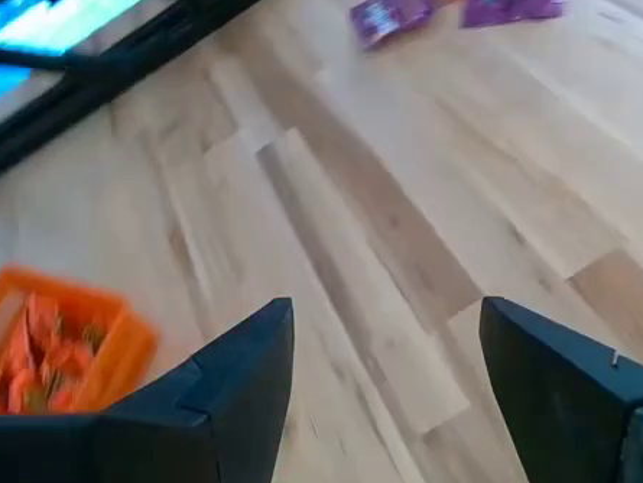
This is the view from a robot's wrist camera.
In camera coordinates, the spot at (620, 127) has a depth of 12.0in.
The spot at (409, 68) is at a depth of 16.1in.
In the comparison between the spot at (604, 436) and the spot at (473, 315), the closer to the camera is the spot at (604, 436).
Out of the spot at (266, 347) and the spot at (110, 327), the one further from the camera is the spot at (110, 327).
